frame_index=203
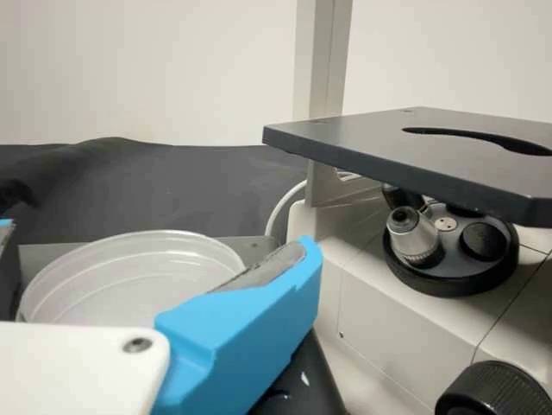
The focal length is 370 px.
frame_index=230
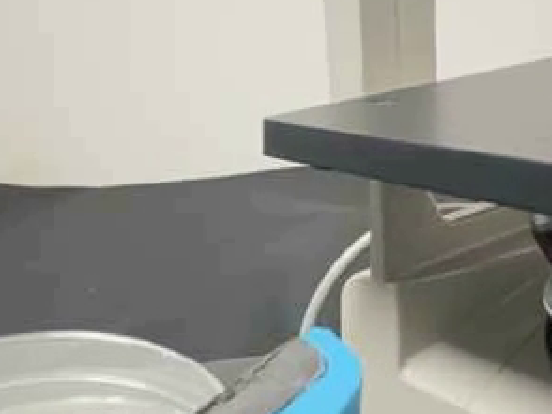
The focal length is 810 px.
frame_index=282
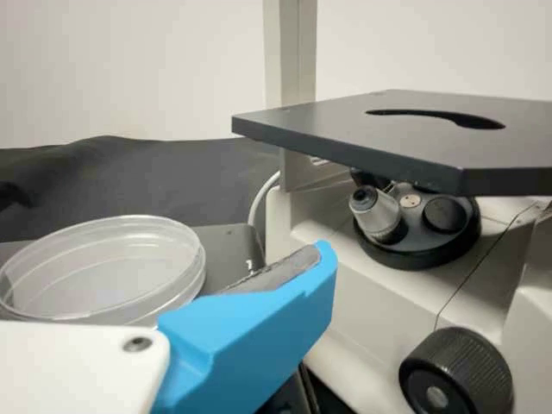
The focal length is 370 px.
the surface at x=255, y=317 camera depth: 0.08 m
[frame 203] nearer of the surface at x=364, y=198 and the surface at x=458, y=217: The surface at x=458, y=217
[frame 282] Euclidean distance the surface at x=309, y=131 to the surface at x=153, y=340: 0.16 m
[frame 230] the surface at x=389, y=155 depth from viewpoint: 0.21 m
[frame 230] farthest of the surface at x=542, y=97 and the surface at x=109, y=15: The surface at x=109, y=15
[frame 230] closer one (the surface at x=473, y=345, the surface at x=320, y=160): The surface at x=320, y=160
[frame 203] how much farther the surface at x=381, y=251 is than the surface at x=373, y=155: 0.09 m
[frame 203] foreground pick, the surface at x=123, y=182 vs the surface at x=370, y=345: The surface at x=370, y=345
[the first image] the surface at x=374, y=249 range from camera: 0.28 m
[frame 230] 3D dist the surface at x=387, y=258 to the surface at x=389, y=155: 0.08 m
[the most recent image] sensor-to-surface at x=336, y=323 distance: 0.28 m
